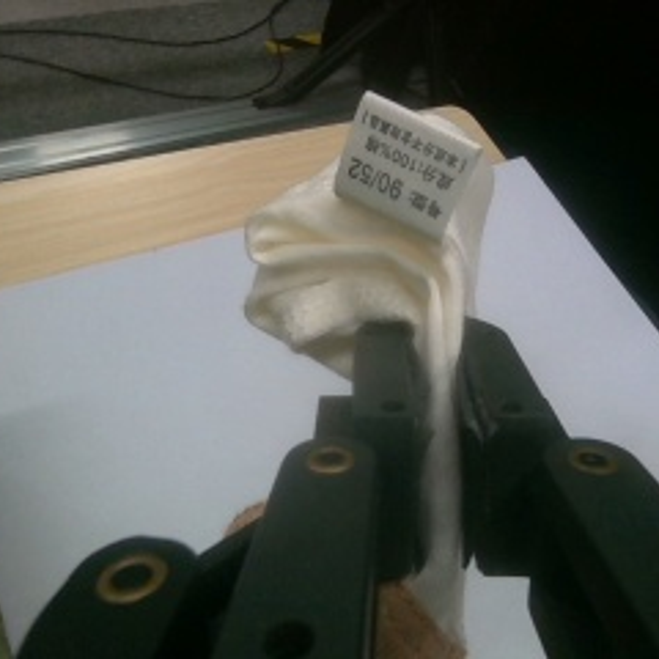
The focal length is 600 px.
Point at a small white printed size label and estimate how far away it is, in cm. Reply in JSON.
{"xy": [407, 160], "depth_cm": 10.1}
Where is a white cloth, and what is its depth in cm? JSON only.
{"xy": [350, 270], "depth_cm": 10.9}
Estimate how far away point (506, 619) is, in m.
0.391
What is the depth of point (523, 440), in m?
0.077
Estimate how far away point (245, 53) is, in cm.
157.6
